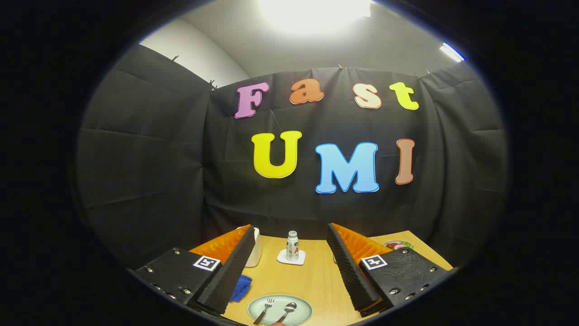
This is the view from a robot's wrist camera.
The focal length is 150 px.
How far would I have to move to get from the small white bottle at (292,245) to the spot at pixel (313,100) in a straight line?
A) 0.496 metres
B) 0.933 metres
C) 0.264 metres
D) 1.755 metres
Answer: B
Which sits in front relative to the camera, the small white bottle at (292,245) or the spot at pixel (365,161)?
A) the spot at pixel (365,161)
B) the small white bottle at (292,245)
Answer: B
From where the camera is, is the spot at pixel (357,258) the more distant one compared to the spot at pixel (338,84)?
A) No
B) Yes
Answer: A
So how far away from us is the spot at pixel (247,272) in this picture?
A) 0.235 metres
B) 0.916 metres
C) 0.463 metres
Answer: C
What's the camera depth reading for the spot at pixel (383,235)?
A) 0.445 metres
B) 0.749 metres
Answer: B
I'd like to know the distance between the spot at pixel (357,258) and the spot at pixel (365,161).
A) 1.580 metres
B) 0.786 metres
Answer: B
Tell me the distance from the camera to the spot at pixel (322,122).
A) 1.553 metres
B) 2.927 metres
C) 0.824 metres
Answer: C
